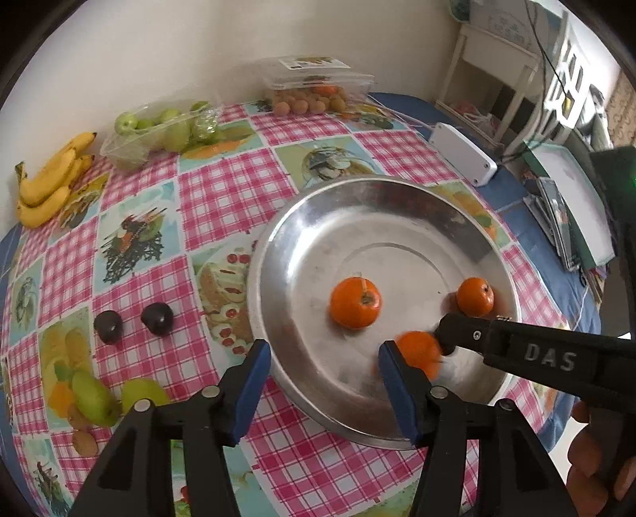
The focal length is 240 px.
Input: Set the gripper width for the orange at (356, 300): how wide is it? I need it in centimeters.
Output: 3.5 cm.
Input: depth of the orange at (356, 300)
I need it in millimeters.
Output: 159 mm.
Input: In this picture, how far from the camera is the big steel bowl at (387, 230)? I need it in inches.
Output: 8.9 in.
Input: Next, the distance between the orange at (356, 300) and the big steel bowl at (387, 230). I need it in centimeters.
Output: 10.0 cm.
